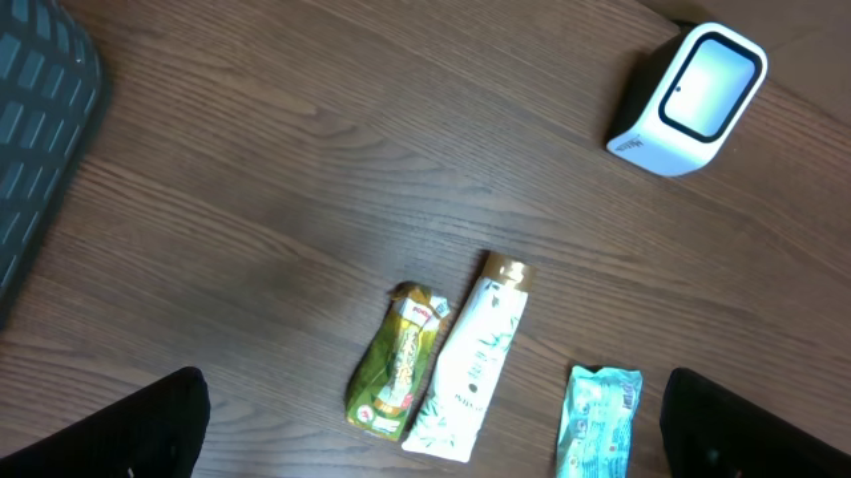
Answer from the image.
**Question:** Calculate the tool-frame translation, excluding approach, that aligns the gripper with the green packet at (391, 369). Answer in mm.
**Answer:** It's 32 mm to the left and 199 mm down in the gripper's frame.

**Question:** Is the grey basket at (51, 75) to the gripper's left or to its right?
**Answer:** Easy: left.

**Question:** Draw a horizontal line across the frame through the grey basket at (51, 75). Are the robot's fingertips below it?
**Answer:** Yes.

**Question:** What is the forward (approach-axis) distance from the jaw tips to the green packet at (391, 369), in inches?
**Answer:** 8.8 in forward.

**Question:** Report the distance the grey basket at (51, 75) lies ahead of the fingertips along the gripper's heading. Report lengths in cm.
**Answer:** It's 23.7 cm.

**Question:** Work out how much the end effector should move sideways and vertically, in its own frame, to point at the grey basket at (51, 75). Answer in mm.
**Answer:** To line the gripper up with the grey basket at (51, 75) in its own frame, it should move 254 mm to the left and 46 mm up.

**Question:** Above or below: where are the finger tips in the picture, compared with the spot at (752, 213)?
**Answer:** In the picture, the finger tips are below the spot at (752, 213).

